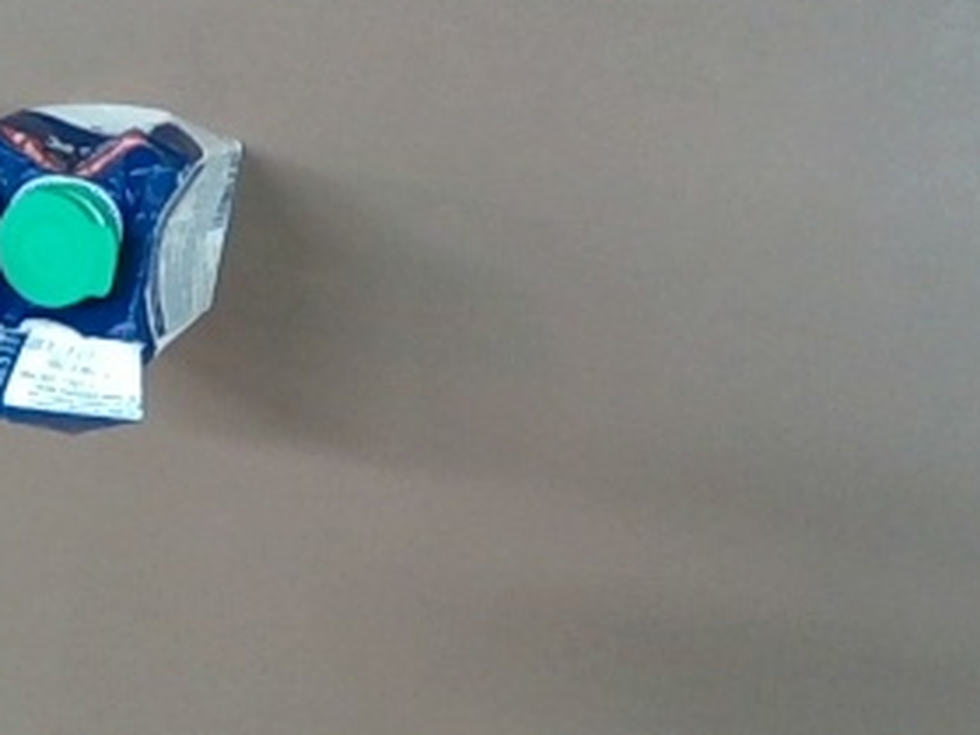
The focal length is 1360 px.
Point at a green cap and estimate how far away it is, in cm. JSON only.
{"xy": [57, 239], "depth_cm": 36.3}
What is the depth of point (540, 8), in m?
0.540
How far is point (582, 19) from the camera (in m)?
0.541
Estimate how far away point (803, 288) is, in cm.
56.2
